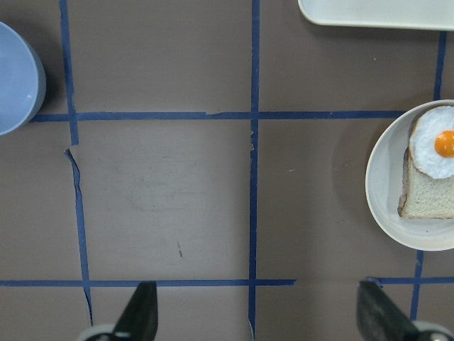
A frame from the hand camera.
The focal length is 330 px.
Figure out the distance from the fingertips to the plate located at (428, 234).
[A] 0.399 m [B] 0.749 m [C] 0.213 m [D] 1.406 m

[A]

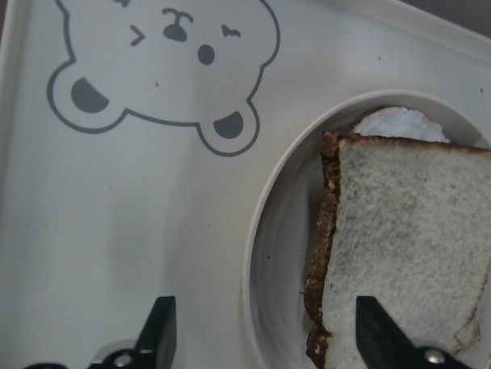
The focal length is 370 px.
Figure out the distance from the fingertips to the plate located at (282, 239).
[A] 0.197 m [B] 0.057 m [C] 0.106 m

[B]

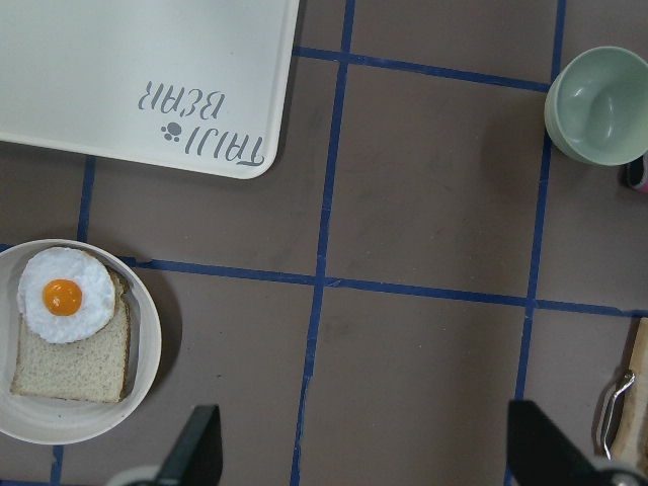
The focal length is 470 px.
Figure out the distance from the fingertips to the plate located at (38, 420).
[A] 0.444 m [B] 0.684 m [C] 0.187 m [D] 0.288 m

[A]

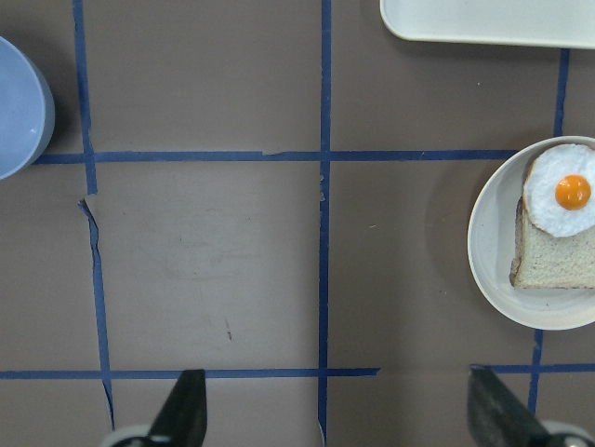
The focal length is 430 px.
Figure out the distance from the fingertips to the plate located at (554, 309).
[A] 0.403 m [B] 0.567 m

[A]

